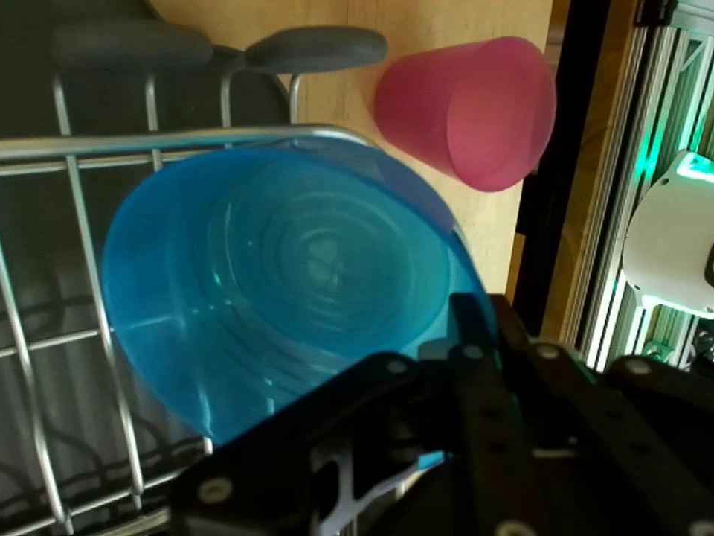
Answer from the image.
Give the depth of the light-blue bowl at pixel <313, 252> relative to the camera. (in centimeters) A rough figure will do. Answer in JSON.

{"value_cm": 20}

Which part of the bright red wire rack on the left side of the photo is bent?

The wire rack isn't bright red; it is silver-coloured metal.

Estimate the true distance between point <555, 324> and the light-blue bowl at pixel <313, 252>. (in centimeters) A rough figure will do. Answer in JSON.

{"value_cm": 53}

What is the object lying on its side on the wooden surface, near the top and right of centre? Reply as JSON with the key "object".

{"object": "cup"}

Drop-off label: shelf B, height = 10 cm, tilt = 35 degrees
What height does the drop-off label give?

10 cm

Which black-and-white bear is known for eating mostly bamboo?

The giant panda

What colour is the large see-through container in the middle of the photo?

Blue

